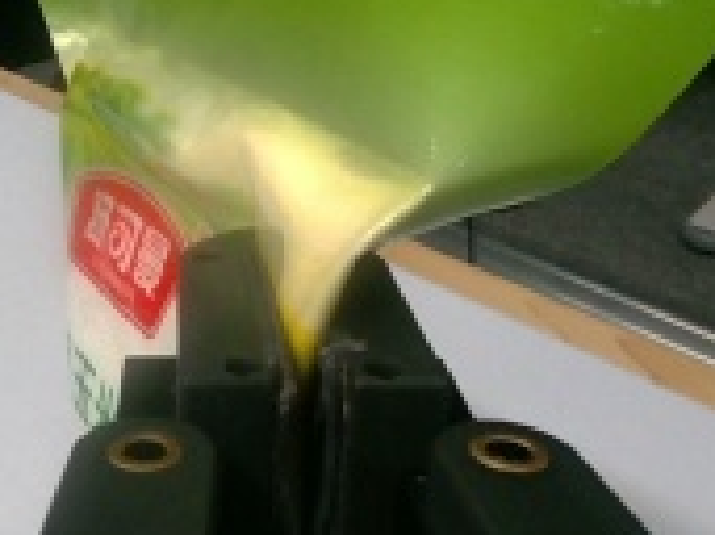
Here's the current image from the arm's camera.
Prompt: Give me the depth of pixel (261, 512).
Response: Approximately 8.2 centimetres

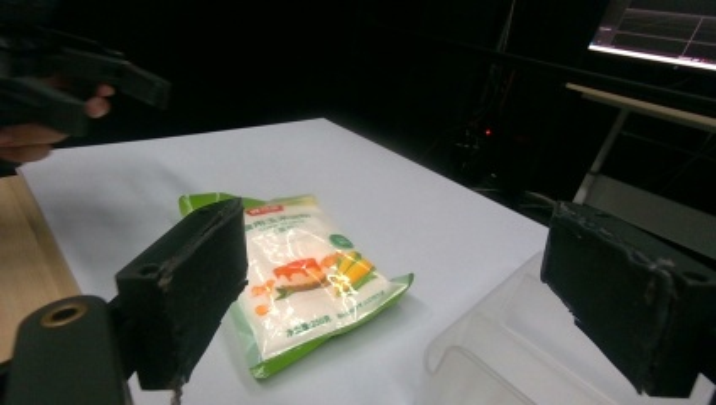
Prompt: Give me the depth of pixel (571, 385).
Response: Approximately 20.9 centimetres

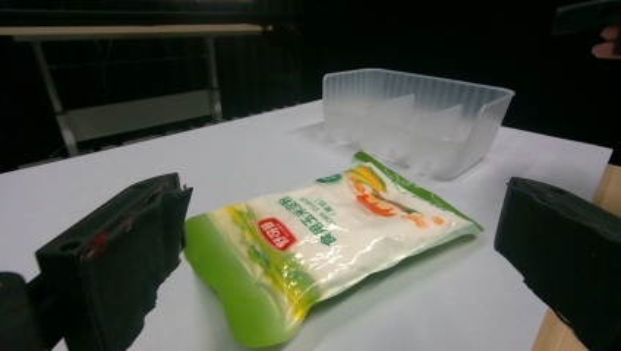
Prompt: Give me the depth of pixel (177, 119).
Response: Approximately 185.3 centimetres

